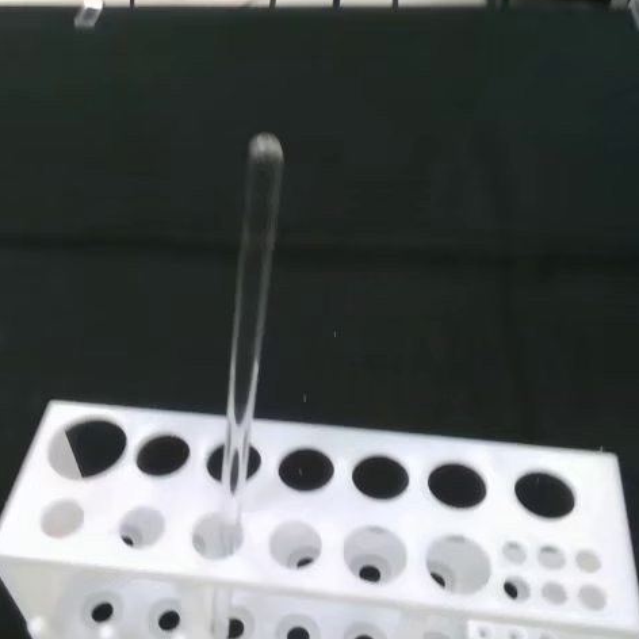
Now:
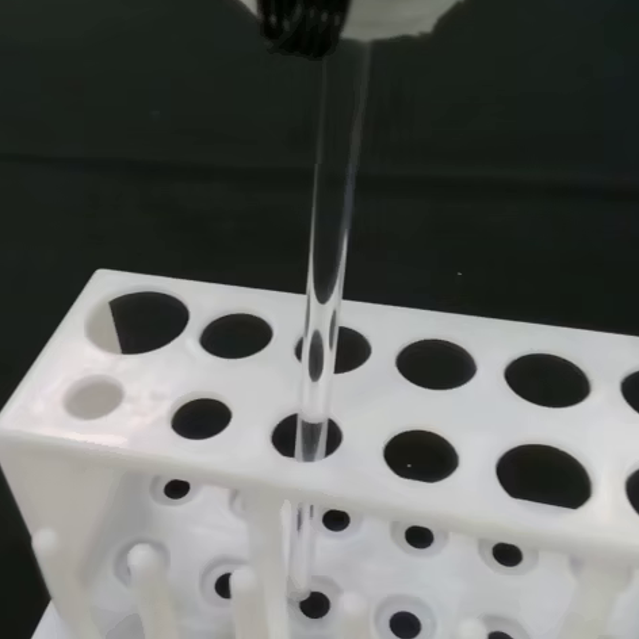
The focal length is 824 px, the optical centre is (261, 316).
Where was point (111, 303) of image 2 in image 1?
[66, 432]
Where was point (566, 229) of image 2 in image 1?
[419, 287]
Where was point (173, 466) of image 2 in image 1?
[126, 571]
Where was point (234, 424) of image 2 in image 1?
[167, 533]
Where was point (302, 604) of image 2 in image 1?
[225, 631]
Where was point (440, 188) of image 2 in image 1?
[320, 252]
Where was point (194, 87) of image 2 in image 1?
[104, 152]
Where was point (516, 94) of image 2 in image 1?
[381, 152]
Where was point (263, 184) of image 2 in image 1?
[172, 254]
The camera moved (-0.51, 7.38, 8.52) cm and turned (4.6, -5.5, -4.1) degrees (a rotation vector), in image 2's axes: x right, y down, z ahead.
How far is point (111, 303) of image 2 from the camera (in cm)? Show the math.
Match in image 1: (66, 432)
Lens distortion: small
Corrected for the turn = (66, 432) rotated by (-4.6, 5.5, 4.1) degrees = (136, 486)
Parallax in y = 486 - 303 = 183 px
Pixels from centre = 486 - 316 = 170 px
Depth = (focal length * move down - pixels from centre * move ahead) / parallax = (824 * 7.38 - 170 * 8.52) / 183 = (6081.12 - 1448.4) / 183 = 4632.72 / 183 = 25.3 cm
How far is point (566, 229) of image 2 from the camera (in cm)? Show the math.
Match in image 1: (419, 287)
Lens distortion: small
Corrected for the turn = (419, 287) rotated by (-4.6, 5.5, 4.1) degrees = (502, 368)
Parallax in y = 368 - 229 = 139 px
Pixels from centre = 368 - 316 = 52 px
Depth = (focal length * move down - pixels from centre * move ahead) / parallax = (824 * 7.38 - 52 * 8.52) / 139 = (6081.12 - 443.04) / 139 = 5638.08 / 139 = 40.6 cm
